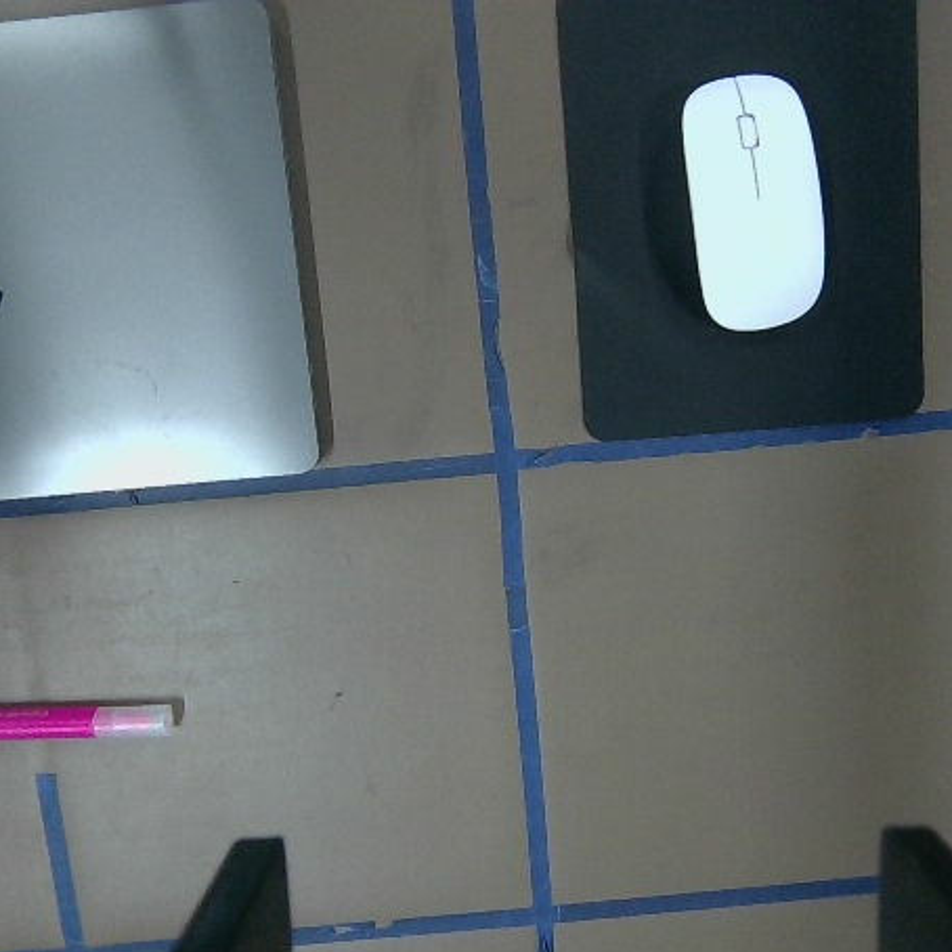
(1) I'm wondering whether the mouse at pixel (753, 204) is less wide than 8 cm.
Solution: yes
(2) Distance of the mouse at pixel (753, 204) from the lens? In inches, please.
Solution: 17.2
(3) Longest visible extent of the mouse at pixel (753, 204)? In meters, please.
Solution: 0.112
